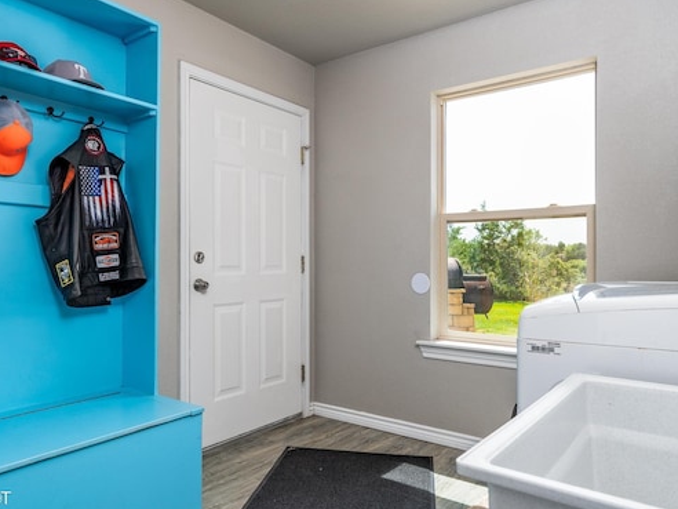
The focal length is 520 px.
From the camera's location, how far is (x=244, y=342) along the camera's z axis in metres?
3.02

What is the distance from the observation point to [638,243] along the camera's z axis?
7.80ft

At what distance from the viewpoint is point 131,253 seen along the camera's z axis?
2.11 m

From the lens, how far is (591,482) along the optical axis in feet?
3.96

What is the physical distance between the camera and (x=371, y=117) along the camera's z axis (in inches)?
128

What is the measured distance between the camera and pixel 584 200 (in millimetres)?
2614

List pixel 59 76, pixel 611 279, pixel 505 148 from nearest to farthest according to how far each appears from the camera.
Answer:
pixel 59 76, pixel 611 279, pixel 505 148

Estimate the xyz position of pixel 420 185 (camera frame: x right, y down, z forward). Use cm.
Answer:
(49, -41, 306)

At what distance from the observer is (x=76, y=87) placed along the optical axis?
6.28 feet

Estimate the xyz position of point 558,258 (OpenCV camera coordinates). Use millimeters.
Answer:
(1147, 21, 2692)

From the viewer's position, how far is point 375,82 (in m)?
3.24

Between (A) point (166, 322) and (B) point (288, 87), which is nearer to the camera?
(A) point (166, 322)

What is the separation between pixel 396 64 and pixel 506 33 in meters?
0.68

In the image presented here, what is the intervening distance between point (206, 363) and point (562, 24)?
2.55m

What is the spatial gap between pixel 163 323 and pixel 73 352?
1.67 ft

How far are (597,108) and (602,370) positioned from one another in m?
1.52

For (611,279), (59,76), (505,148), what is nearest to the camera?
(59,76)

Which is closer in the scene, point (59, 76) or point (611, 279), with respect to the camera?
point (59, 76)

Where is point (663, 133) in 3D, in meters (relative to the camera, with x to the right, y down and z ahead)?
(1.46, -0.55, 2.31)

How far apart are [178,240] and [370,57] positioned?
1677mm

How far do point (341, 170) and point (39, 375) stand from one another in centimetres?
209

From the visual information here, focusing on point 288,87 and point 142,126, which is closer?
point 142,126

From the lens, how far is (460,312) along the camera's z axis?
10.0 feet
